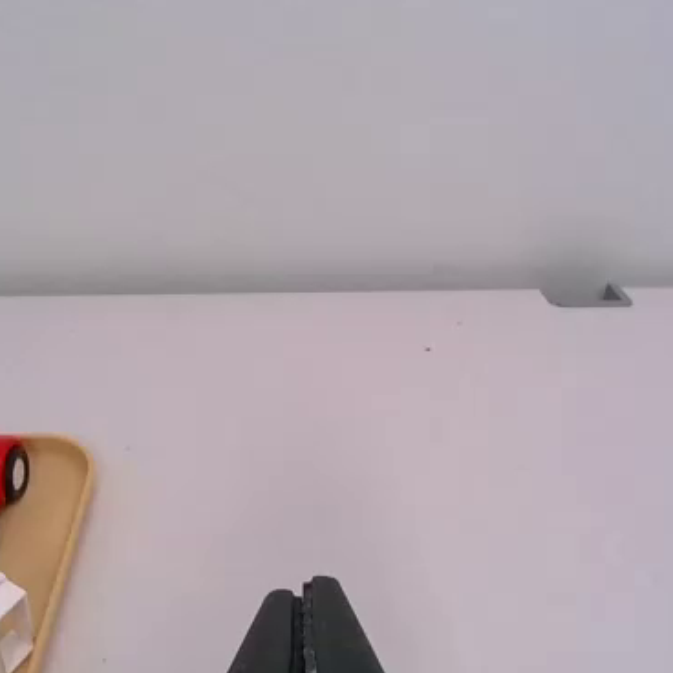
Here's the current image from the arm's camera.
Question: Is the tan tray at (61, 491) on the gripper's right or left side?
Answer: Left.

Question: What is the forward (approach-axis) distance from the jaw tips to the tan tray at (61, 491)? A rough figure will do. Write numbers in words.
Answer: Twenty-three centimetres.

